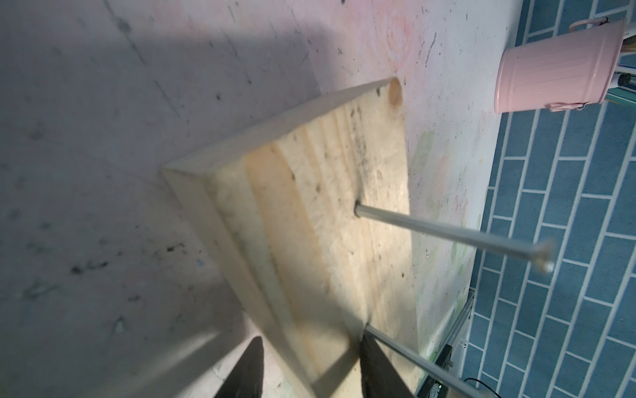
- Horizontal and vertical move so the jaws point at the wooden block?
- Shift 0.1 centimetres right and 4.4 centimetres up.
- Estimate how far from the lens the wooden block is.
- 6.8 centimetres.
